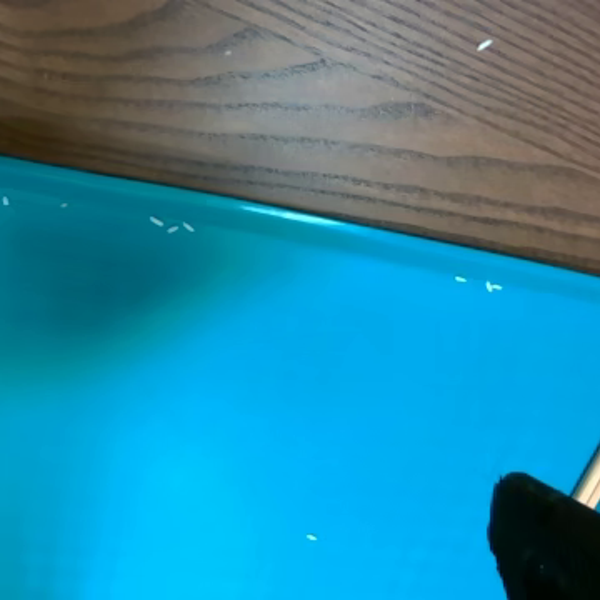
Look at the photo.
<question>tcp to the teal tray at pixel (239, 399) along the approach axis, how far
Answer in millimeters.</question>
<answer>154 mm</answer>
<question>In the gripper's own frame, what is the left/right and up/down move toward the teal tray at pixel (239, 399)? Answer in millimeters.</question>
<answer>right by 3 mm; down by 93 mm</answer>
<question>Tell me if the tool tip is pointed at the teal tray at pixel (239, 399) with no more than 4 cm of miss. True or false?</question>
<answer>false</answer>
